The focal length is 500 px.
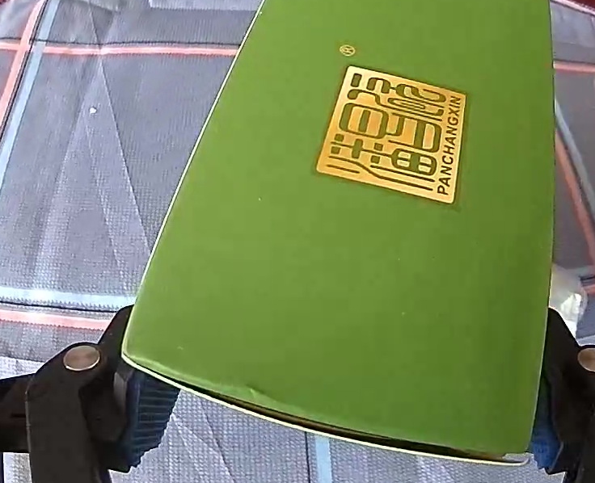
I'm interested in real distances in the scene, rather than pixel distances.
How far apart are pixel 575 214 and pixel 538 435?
0.731ft

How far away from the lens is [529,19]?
0.106m

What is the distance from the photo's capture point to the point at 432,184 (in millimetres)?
88

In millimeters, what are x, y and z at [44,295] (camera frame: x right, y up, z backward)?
(-116, -29, -209)

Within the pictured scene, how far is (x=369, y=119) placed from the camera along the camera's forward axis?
0.306ft

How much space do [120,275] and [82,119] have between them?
94 mm

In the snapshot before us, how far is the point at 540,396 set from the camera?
0.078 meters

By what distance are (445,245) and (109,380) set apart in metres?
0.063

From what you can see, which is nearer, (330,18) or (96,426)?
(96,426)

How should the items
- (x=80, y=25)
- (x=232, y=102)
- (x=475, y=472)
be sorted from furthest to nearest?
(x=80, y=25)
(x=475, y=472)
(x=232, y=102)

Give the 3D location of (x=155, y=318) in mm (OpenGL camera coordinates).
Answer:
(-23, -13, -79)

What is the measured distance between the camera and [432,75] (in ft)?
0.320

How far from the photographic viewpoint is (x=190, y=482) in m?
0.186

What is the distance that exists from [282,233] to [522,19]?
0.267 ft

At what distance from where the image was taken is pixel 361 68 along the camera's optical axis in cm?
9.8

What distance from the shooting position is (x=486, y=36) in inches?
4.04

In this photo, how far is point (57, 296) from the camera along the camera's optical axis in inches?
8.27

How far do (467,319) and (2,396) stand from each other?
0.083 metres

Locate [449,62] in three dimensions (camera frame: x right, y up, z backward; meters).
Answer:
(0.033, 0.038, -0.099)

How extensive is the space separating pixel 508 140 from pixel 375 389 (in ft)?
0.181

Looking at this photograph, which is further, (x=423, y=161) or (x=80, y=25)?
(x=80, y=25)

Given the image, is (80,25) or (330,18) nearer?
(330,18)

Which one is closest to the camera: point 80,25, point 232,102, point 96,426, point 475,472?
point 96,426
